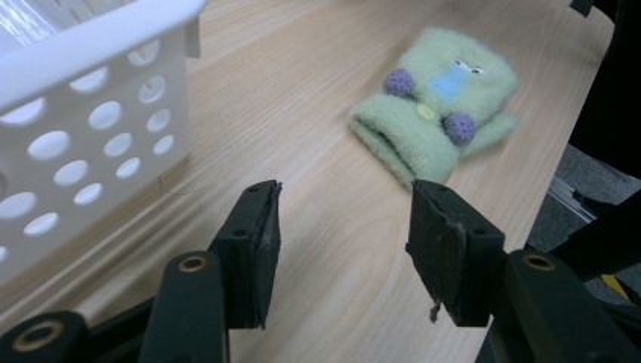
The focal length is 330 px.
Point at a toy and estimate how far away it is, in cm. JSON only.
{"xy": [424, 124], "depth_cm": 16.8}
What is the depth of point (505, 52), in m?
0.265
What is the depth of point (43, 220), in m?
0.103
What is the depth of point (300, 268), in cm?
13.7
